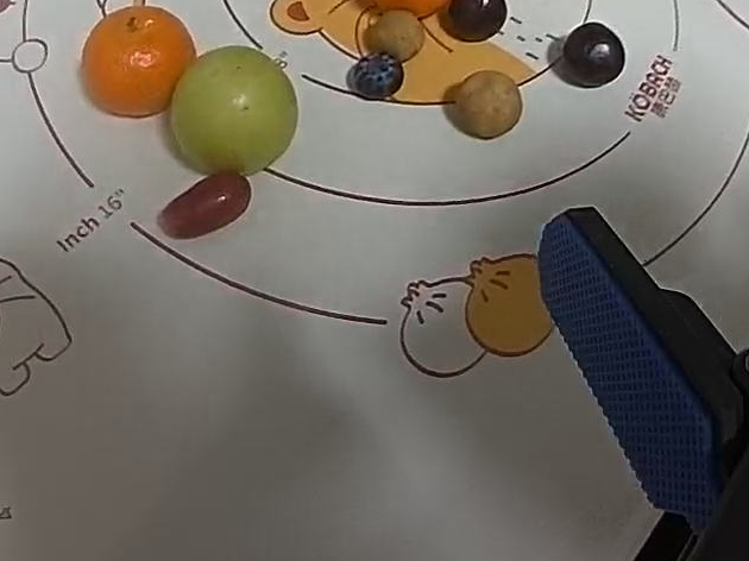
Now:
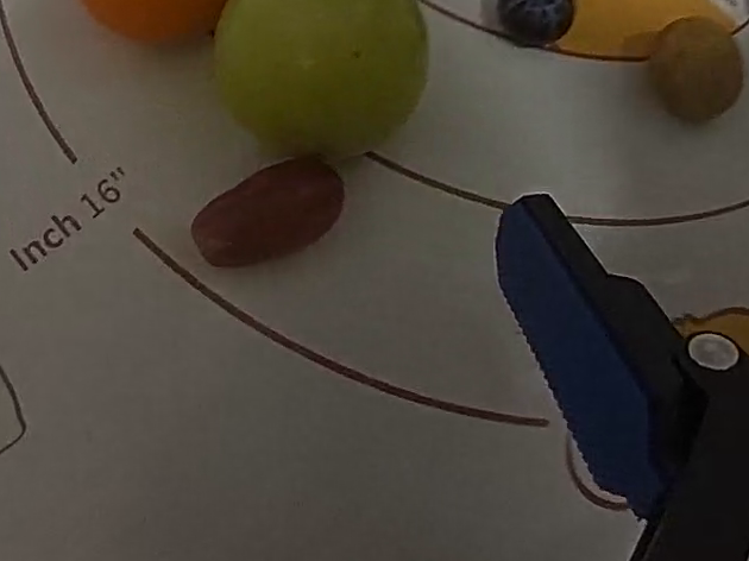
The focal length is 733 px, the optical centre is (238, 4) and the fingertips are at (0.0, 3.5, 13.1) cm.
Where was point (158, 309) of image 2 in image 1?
[147, 266]
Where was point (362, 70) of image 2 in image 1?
[253, 123]
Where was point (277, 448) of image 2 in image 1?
[219, 339]
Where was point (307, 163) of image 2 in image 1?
[227, 176]
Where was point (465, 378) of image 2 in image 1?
[333, 297]
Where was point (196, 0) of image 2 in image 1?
[160, 88]
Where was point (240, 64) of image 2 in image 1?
[182, 124]
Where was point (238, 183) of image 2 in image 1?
[185, 191]
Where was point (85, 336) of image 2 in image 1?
[104, 285]
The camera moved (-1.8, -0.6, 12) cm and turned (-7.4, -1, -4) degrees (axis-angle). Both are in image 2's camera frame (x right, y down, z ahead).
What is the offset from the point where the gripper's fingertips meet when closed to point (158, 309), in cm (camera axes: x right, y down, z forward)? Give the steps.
In image 1: (147, 266)
Lens distortion: significant, but it mostly cancels in the depth
Without the rotation = (147, 266) rotated by (7.4, 1, 4) degrees = (149, 157)
Parallax in y = 157 - 309 = -152 px
Pixels from centre = 157 - 4 = 153 px
Depth = (focal length · move down - pixels from centre · move ahead) / parallax = (733 · (-0.6) - 153 · 12) / (-152) = (-439.8 - 1836) / (-152) = -2275.8 / (-152) = 15.0 cm
Right of the camera ≈ -1.7 cm
Down from the camera ≈ 6.7 cm
Offset = (right, down, depth) - fingertips = (-1.7, 6.7, 15.0) - (0.0, 3.5, 13.1) = (-1.7, 3.2, 1.9) cm
Would closing now pinch that exact spot? no
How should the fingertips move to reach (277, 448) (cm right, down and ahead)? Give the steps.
In image 1: (219, 339)
Lens distortion: too large to triangulate
Depth ≈ 13.1 cm
Right of the camera ≈ 0.8 cm
Down from the camera ≈ 9.2 cm
Offset = (right, down, depth) - fingertips = (0.8, 9.2, 13.1) - (0.0, 3.5, 13.1) = (0.8, 5.7, 0.0) cm
Would closing now pinch that exact spot? no
